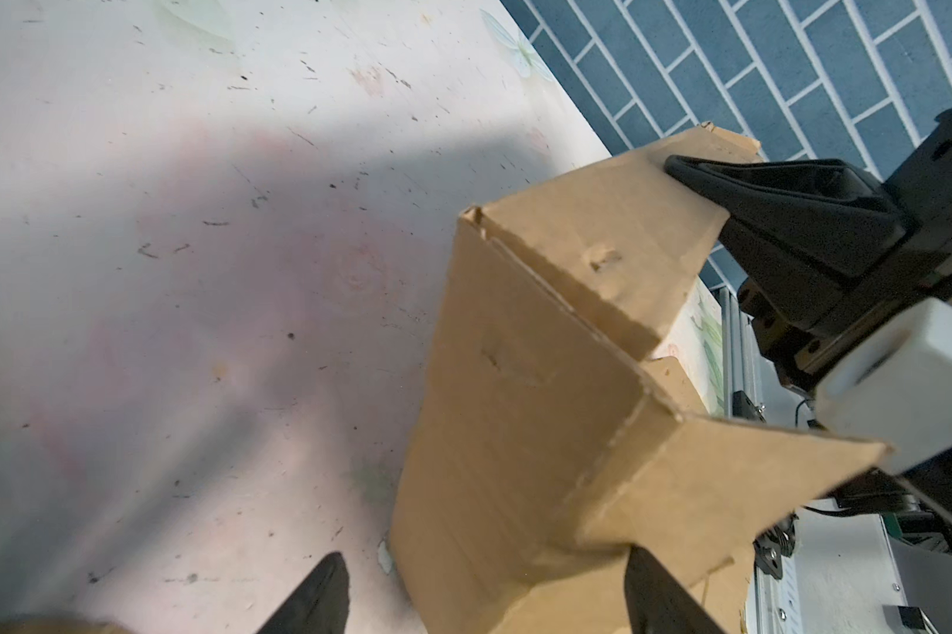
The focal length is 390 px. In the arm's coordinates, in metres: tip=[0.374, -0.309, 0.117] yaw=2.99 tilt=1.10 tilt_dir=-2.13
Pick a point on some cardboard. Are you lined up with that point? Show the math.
Cardboard: at (563, 461)
Going straight down, the gripper lands at: (327, 569)
Offset right in the picture ≈ -0.001 m
Offset up in the picture ≈ 0.017 m
Picture right, in the arm's axes = (cos(yaw), sin(yaw)) = (cos(2.99), sin(2.99)) = (-0.989, 0.151)
Picture up, in the arm's axes = (-sin(yaw), cos(yaw)) = (-0.151, -0.989)
Move = offset right · picture right + offset up · picture up = -0.001 · (-0.989, 0.151) + 0.017 · (-0.151, -0.989) = (-0.002, -0.017) m
Target = tip + move = (0.374, -0.309) + (-0.002, -0.017) = (0.372, -0.326) m
Distance to move = √((-0.002)² + (-0.017)²) = 0.017 m
Lined up (within 0.02 m)? 0.017 < 0.02, so yes
